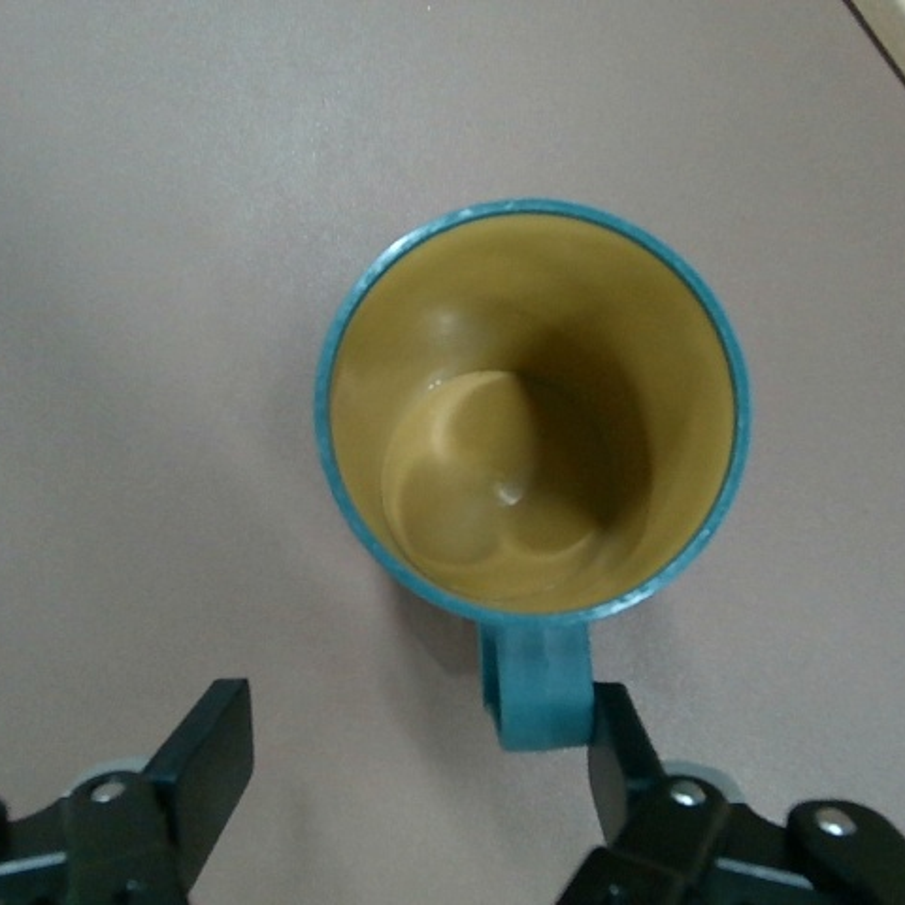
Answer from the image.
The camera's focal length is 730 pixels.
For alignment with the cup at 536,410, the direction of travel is right.
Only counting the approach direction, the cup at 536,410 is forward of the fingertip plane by 71 millimetres.
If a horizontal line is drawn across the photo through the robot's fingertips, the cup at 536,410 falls above it.
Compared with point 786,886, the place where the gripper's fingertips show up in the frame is higher.
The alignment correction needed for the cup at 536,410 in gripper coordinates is 33 millimetres right and 72 millimetres up.
